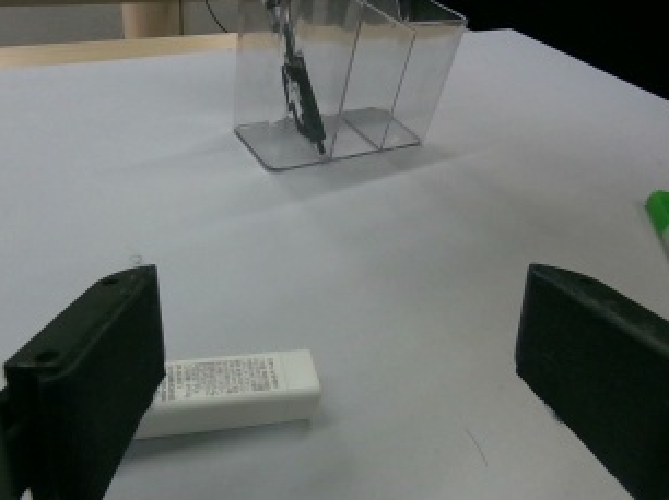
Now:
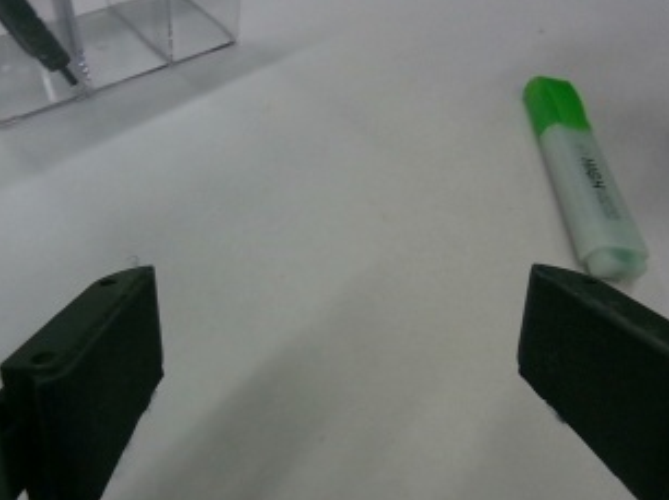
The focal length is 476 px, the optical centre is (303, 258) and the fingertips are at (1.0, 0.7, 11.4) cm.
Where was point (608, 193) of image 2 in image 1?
out of view
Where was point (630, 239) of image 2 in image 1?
out of view
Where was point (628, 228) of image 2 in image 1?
out of view
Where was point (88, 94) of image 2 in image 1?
[329, 161]
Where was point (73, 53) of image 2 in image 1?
[326, 134]
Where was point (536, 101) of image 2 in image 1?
[658, 207]
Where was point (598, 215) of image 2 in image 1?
out of view
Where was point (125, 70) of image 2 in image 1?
[350, 151]
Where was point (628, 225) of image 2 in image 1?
out of view
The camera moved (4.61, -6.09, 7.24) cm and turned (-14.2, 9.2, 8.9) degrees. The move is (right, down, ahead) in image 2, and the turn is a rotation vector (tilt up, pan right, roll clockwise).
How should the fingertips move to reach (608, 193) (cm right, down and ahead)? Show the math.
Same point in image 1: out of view, so can't triangulate
Estimated depth ≈ 20.1 cm
Right of the camera = (x - centre x) * depth / focal length = (608 - 303) * 20.1 / 476 = 12.9 cm
Down from the camera = (y - centre y) * depth / focal length = (193 - 258) * 20.1 / 476 = -2.7 cm
Offset = (right, down, depth) - fingertips = (12.9, -2.7, 20.1) - (1.0, 0.7, 11.4) = (11.9, -3.4, 8.7) cm
Would the fingertips close on that exact spot? no
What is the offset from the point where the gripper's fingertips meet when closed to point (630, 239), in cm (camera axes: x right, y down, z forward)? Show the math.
Same point in image 1: out of view, so can't triangulate
Estimated depth ≈ 18.6 cm
Right of the camera = (x - centre x) * depth / focal length = (630 - 303) * 18.6 / 476 = 12.8 cm
Down from the camera = (y - centre y) * depth / focal length = (239 - 258) * 18.6 / 476 = -0.7 cm
Offset = (right, down, depth) - fingertips = (12.8, -0.7, 18.6) - (1.0, 0.7, 11.4) = (11.8, -1.4, 7.2) cm
Would the fingertips close on that exact spot? no
